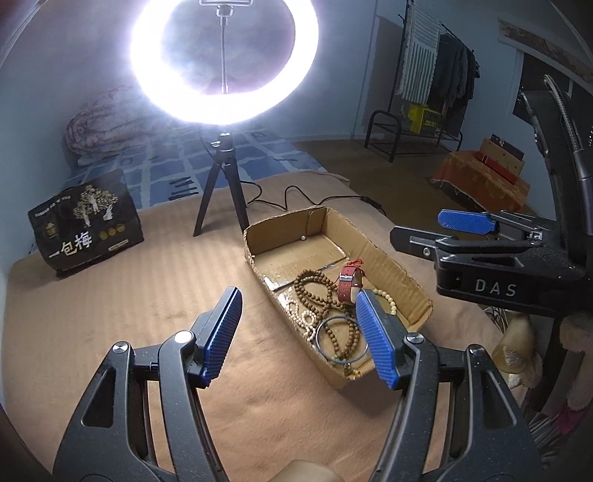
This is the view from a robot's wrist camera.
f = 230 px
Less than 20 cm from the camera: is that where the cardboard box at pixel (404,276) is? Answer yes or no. no
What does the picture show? Robot grippers are positioned around an open box of beads and bracelets in a bedroom lit by a ring light.
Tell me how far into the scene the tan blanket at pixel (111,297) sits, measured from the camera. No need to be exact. 28 cm
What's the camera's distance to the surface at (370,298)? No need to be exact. 11 cm
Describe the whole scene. Black robot grippers with blue pads reach over a tan covered surface holding an open box of beaded jewelry and a black package. A bright ring light on a tripod stands behind the box. In the background are a bed with blue patterned bedding and a rack with hanging clothes.
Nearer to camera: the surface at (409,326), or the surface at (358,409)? the surface at (358,409)
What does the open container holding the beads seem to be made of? Cardboard
